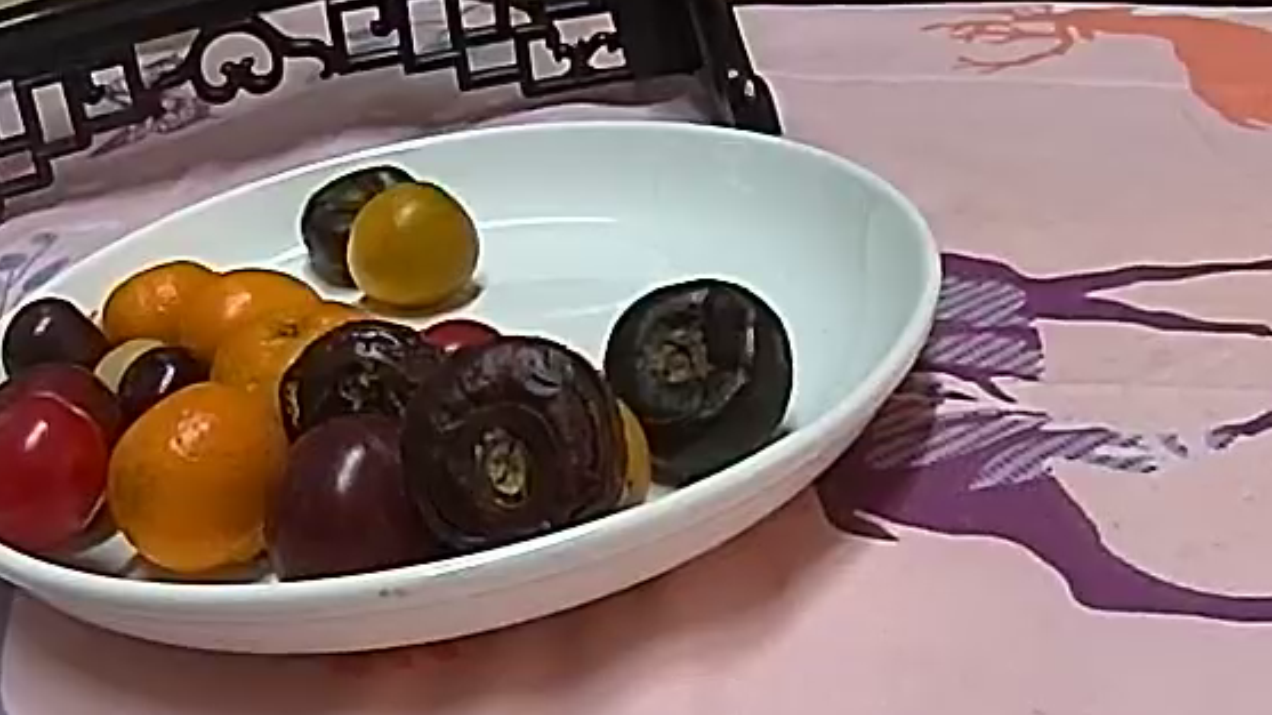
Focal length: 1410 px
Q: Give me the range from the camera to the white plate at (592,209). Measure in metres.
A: It's 0.422 metres away.
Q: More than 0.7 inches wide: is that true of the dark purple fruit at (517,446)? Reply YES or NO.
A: YES
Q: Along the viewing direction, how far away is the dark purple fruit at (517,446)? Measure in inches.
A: Depth: 9.6 inches.
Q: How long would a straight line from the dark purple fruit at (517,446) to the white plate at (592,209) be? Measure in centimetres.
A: That's roughly 19.7 centimetres.
